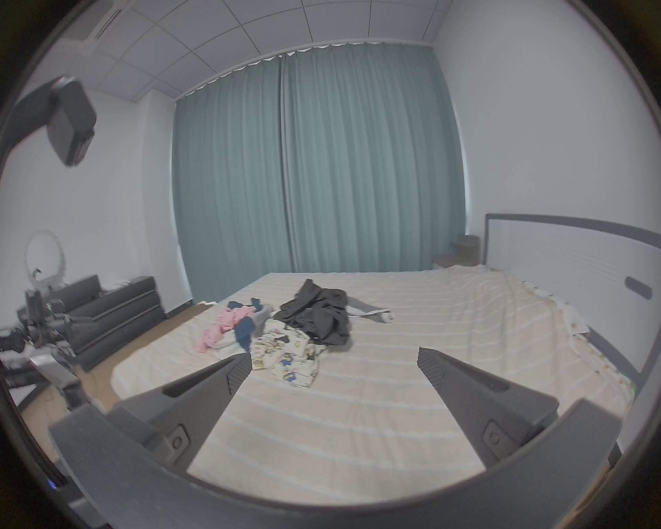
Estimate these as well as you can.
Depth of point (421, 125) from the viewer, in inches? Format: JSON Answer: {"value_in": 51.7}
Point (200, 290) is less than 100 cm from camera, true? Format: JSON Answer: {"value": false}
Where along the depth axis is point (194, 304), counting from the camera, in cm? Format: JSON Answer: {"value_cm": 213.3}
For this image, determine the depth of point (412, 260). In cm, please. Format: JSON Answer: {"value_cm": 164.4}
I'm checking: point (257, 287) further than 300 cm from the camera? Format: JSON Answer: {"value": false}
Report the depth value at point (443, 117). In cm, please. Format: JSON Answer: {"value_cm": 124.5}
